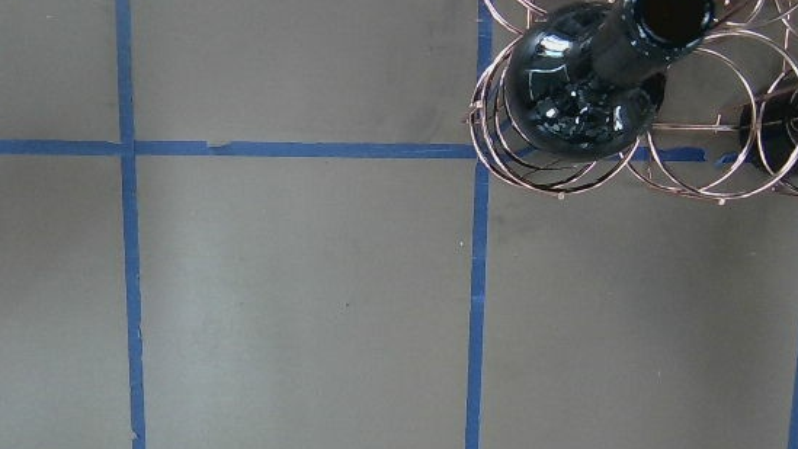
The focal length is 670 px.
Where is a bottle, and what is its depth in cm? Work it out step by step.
Position in the image: (586, 70)
Edges: (547, 20), (663, 90)
Size in pixels = √((663 - 547)² + (90 - 20)²) = 135 px
True size ≈ 5.9 cm
Distance from the camera = focal length × true size / size in pixels = 670 × 5.9 / 135 = 29.3 cm
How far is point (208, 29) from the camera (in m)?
0.45
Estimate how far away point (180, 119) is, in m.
0.46
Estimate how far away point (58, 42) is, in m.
0.45
